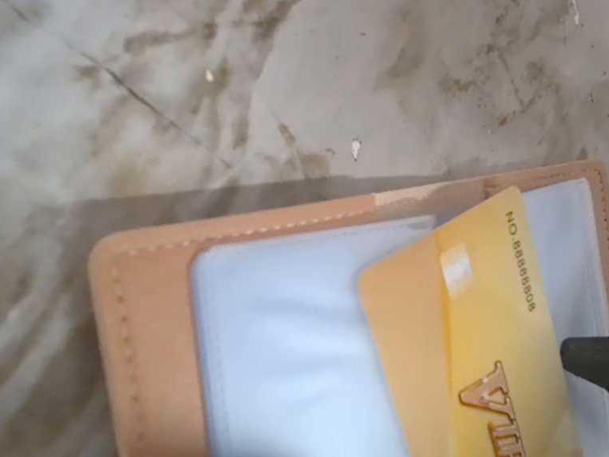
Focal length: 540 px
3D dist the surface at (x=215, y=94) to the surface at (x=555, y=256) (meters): 0.104
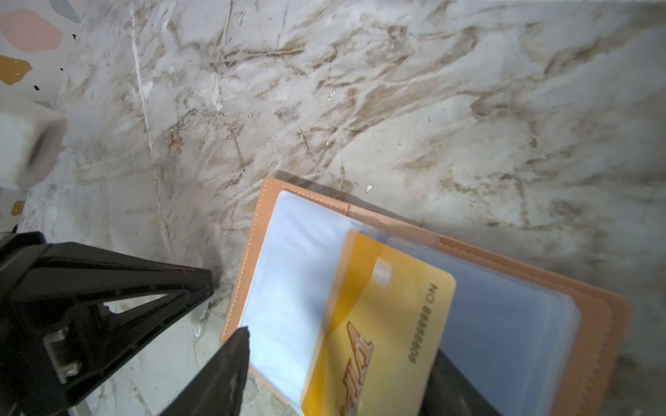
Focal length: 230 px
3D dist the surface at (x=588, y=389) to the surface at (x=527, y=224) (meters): 0.053
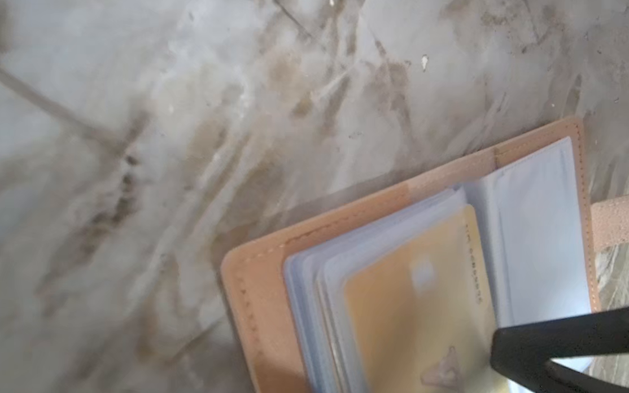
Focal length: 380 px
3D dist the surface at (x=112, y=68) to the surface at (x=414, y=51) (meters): 0.085
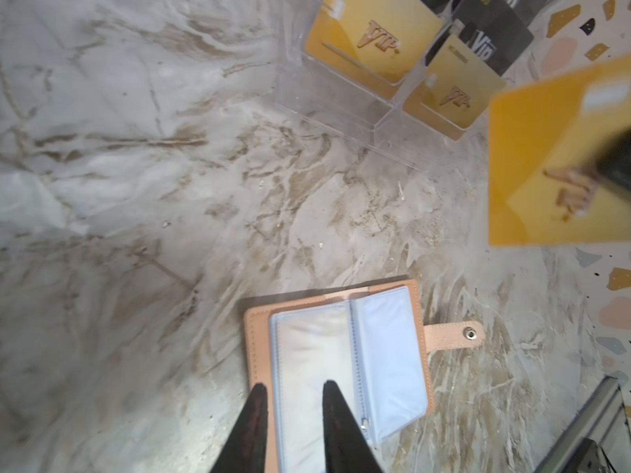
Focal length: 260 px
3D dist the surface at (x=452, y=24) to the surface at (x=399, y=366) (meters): 0.245
